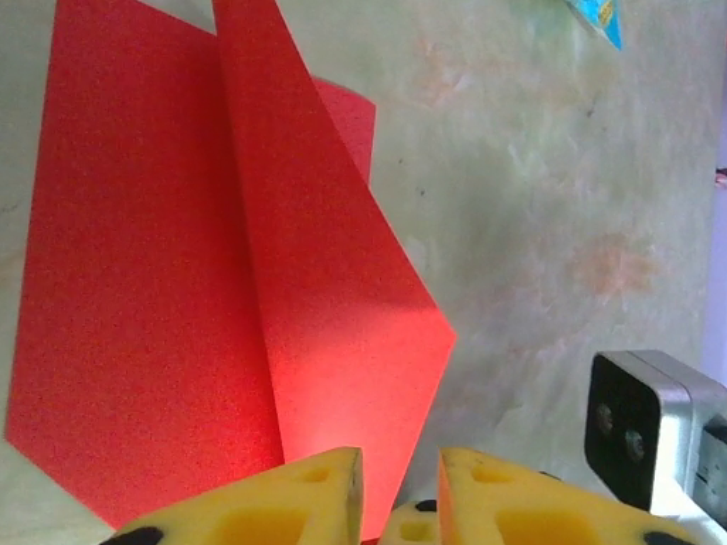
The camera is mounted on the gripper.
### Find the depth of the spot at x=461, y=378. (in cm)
23.9

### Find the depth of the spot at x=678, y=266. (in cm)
49.5

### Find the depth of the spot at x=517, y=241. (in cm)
26.9

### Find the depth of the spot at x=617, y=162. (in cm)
36.6

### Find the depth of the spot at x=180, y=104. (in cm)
13.9

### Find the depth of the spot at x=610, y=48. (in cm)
34.7

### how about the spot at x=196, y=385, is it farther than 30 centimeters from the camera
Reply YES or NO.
NO

